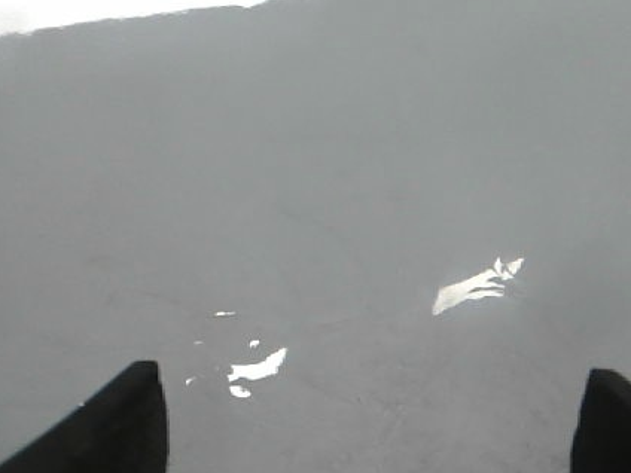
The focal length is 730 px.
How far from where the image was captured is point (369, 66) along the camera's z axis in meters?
0.251

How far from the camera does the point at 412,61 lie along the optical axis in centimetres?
25.7

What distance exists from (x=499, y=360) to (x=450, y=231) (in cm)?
4.7

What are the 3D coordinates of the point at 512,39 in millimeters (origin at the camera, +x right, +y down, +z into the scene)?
(76, -76, 277)

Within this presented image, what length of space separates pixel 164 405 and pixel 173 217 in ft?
0.347

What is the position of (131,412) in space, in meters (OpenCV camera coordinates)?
(-0.024, 0.023, 0.100)

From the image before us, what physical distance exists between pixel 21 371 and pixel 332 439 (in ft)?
0.287

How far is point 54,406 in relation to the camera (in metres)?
0.197

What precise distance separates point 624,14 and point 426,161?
12.7 cm

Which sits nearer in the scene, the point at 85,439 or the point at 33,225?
the point at 85,439

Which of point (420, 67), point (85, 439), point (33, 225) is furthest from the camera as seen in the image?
point (420, 67)

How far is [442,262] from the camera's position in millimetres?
246

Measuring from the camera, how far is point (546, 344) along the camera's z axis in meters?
0.256

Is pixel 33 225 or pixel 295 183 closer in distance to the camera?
pixel 33 225

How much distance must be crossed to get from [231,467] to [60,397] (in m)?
0.050

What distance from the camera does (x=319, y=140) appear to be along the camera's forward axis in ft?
0.780

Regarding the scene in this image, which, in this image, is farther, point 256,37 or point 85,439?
point 256,37

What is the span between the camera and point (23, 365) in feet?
0.644

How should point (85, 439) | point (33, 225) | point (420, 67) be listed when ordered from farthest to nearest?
point (420, 67) → point (33, 225) → point (85, 439)

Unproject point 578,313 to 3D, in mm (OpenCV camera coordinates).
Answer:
(96, 28, 265)

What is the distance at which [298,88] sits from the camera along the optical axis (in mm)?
239

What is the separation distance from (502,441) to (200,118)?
0.468 feet

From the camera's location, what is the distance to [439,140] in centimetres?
25.6
